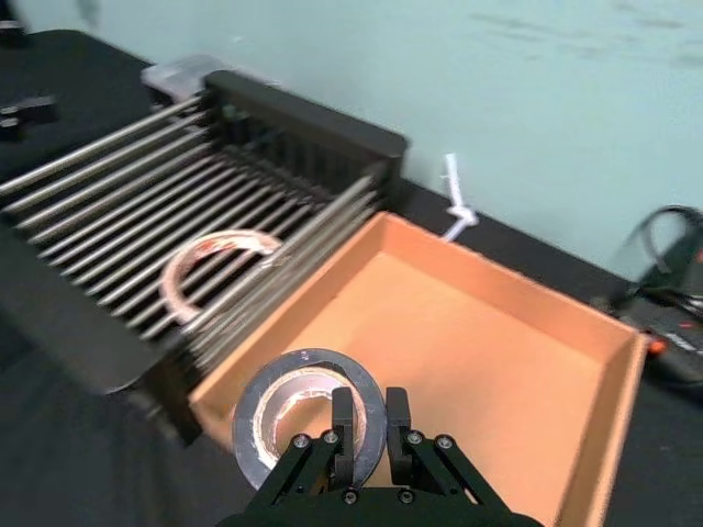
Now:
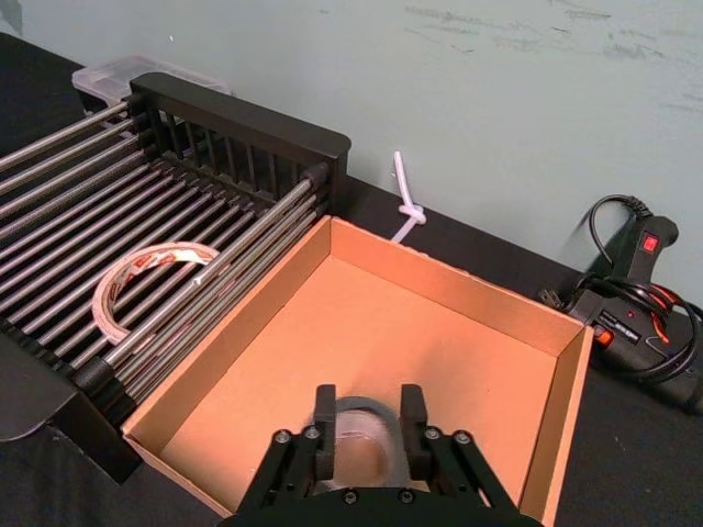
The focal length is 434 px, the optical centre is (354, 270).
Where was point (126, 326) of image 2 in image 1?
[193, 304]
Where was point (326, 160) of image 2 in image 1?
[384, 159]
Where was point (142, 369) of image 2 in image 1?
[211, 344]
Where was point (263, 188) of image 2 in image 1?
[320, 183]
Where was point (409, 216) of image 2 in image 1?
[460, 218]
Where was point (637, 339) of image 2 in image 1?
[691, 351]
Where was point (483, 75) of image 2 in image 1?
[544, 80]
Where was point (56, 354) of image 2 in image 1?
[130, 324]
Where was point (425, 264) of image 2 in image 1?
[475, 263]
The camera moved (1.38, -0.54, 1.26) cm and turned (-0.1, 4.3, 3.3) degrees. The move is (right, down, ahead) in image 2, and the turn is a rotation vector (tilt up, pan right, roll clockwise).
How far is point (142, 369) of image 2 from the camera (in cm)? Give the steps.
Same point in image 1: (211, 344)
Lens distortion: small
Without the rotation = (211, 344) rotated by (0.1, -4.3, -3.3) degrees = (179, 355)
Parallax in x = 179 - 142 = 37 px
Pixels from centre = 179 - 354 = -175 px
Depth = (focal length × move right - pixels from centre × move ahead) / parallax = (434 × 1.38 - (-175) × 1.26) / 37 = (598.92 - (-220.5)) / 37 = 819.42 / 37 = 22.1 cm
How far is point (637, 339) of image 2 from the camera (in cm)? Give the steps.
Same point in image 1: (691, 351)
Lens distortion: small
Without the rotation = (691, 351) rotated by (0.1, -4.3, -3.3) degrees = (645, 328)
Parallax in y = 328 - 339 = -11 px
Pixels from centre = 328 - 270 = 58 px
Depth = (focal length × move down - pixels from centre × move ahead) / parallax = (434 × (-0.54) - 58 × 1.26) / (-11) = (-234.36 - 73.08) / (-11) = -307.44 / (-11) = 27.9 cm
